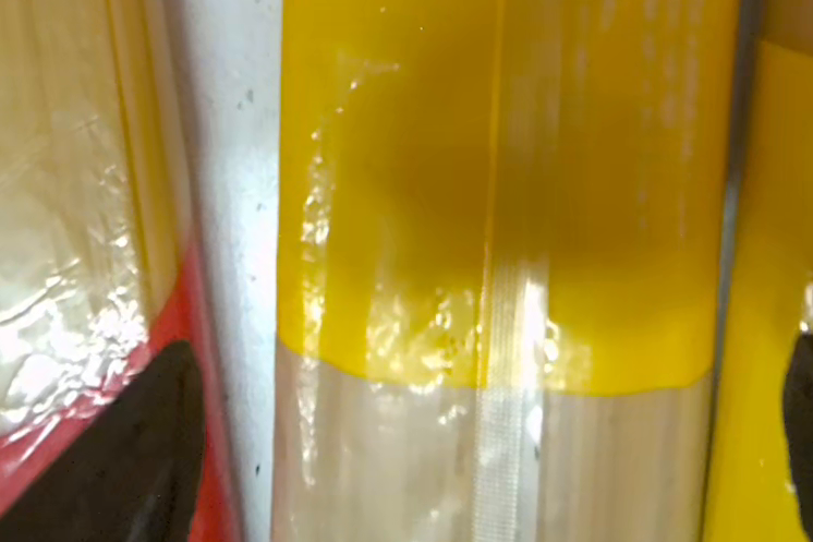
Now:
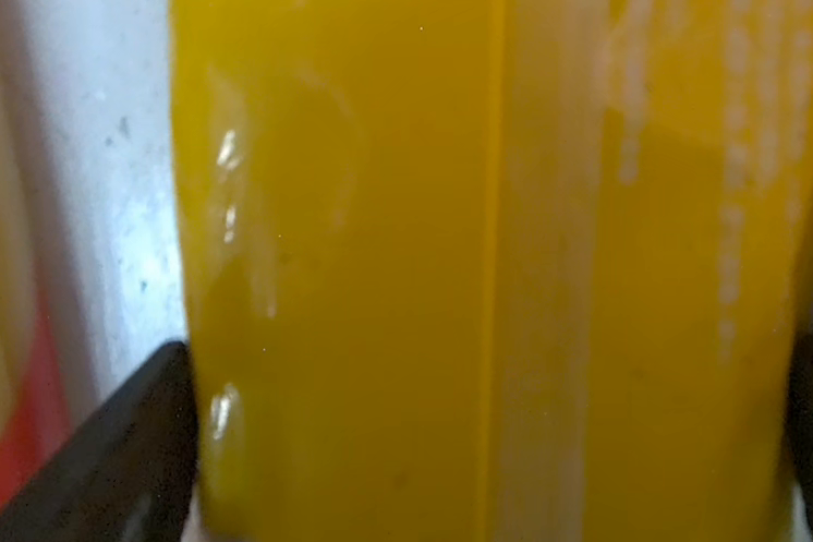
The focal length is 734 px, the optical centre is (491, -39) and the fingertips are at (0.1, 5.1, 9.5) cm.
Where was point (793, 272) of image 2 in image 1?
[687, 191]
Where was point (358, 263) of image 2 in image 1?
[410, 172]
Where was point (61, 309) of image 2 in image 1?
[205, 219]
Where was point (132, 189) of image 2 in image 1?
[253, 139]
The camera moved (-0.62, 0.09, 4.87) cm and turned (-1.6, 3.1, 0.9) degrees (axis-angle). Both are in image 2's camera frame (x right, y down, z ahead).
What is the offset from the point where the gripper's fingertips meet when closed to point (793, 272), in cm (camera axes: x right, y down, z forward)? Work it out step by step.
Match in image 1: (687, 191)
Lens distortion: small
With the camera's turn undone = (687, 191) rotated by (1.6, -3.1, -0.9) degrees = (647, 163)
Parallax in x = 647 - 793 = -146 px
Pixels from centre = 647 - 491 = 156 px
Depth = (focal length · move right - pixels from centre · move ahead) / parallax = (734 · (-0.62) - 156 · 4.87) / (-146) = (-455.08 - 759.72) / (-146) = -1214.8 / (-146) = 8.3 cm
Right of the camera ≈ 3.5 cm
Down from the camera ≈ 3.3 cm
From the fingertips = (right, down, depth) - fingertips = (3.5, 3.3, 8.3) - (0.1, 5.1, 9.5) = (3.4, -1.8, -1.2) cm
Would the fingertips close on that exact spot? no
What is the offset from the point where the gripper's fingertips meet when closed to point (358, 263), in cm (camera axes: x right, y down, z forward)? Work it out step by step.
Match in image 1: (410, 172)
Lens distortion: small
With the camera's turn undone = (410, 172) rotated by (1.6, -3.1, -0.9) degrees = (373, 153)
Parallax in y = 153 - 263 = -110 px
Pixels from centre = 153 - (-39) = 192 px
Depth = (focal length · move down - pixels from centre · move ahead) / parallax = (734 · 0.09 - 192 · 4.87) / (-110) = (66.06 - 935.04) / (-110) = -868.98 / (-110) = 7.9 cm
Right of the camera ≈ -1.4 cm
Down from the camera ≈ 3.0 cm
From the fingertips = (right, down, depth) - fingertips = (-1.4, 3.0, 7.9) - (0.1, 5.1, 9.5) = (-1.5, -2.1, -1.6) cm
Would the fingertips close on that exact spot? no
